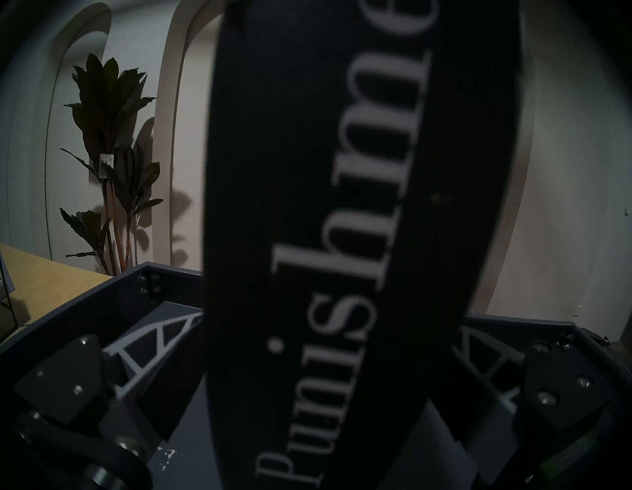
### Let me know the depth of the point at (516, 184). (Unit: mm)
I'd estimate 1237 mm.

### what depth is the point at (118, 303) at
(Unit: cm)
Around 26.2 cm.

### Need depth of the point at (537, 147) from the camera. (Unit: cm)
About 111.0 cm from the camera.

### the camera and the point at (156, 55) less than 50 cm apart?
no

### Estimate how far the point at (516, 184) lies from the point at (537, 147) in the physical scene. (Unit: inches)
About 9.6 in apart.

